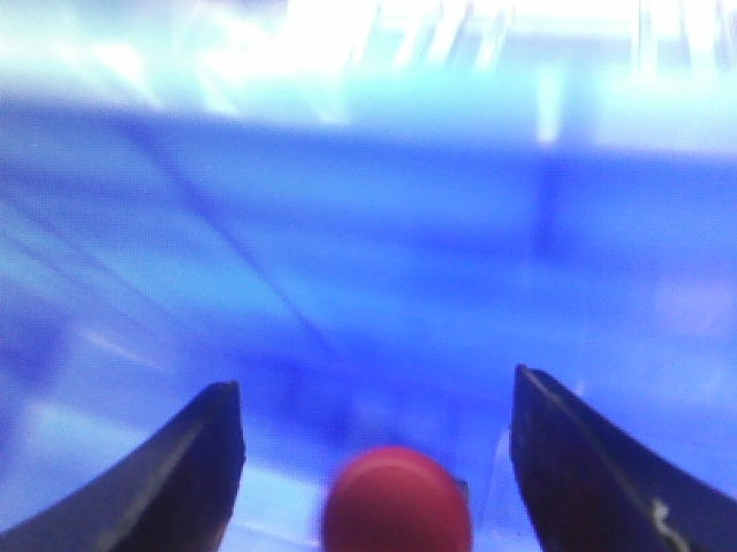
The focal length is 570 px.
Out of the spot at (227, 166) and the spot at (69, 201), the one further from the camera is the spot at (69, 201).
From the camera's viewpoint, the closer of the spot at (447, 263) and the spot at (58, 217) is the spot at (447, 263).
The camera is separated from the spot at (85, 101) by 10.6 cm.
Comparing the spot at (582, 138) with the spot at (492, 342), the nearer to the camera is the spot at (582, 138).
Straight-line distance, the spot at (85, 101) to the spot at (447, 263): 7.8 cm.
